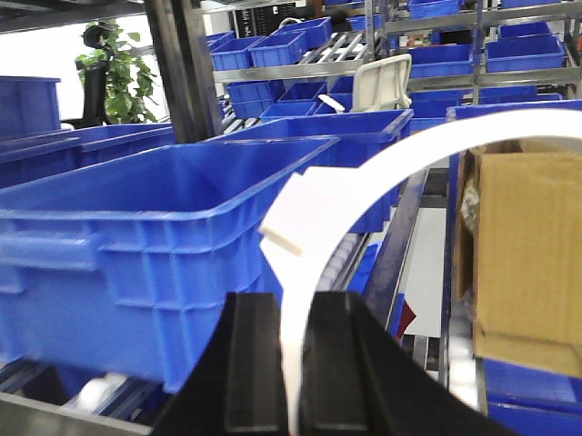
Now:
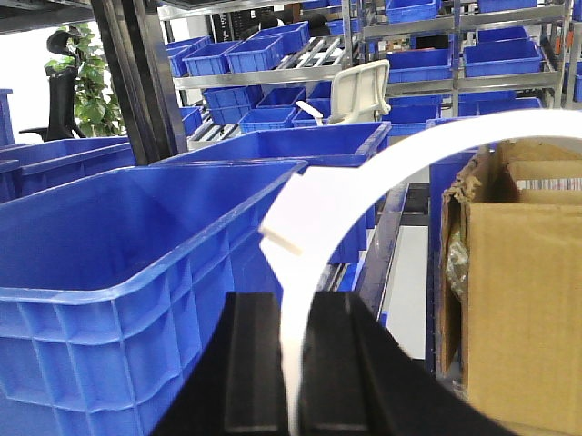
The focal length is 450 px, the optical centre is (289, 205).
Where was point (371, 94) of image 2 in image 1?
[393, 87]
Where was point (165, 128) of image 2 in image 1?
[204, 114]
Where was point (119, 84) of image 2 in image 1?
[165, 73]
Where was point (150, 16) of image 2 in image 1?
[195, 10]
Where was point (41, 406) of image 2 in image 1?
[144, 306]
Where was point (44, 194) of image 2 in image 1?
[113, 163]
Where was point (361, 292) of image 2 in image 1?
[385, 255]
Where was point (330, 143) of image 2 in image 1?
[355, 130]
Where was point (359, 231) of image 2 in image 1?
[383, 205]
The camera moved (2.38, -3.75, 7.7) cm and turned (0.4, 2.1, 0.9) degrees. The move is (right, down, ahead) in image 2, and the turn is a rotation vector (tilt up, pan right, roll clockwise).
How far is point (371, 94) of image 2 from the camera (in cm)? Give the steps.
Match in image 1: (393, 87)
Lens distortion: small
With the camera's turn undone = (393, 87) rotated by (-0.4, -2.1, -0.9) degrees = (374, 90)
Shift in y = 90 − 94 = -4 px, too small to triangulate
Estimated depth ≈ 231.0 cm
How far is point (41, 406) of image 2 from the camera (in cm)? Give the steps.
Match in image 1: (144, 306)
Lens distortion: small
With the camera's turn undone = (144, 306) rotated by (-0.4, -2.1, -0.9) degrees = (127, 313)
Shift in y = 313 − 406 = -93 px
Pixels from centre = 313 − 205 = 108 px
Depth = (focal length × move down − pixels from centre × move ahead) ÷ shift = (450 × (-3.75) − 108 × 7.7) ÷ (-93) = (-1687.5 − 831.6) ÷ (-93) = -2519.1 ÷ (-93) = 27.1 cm
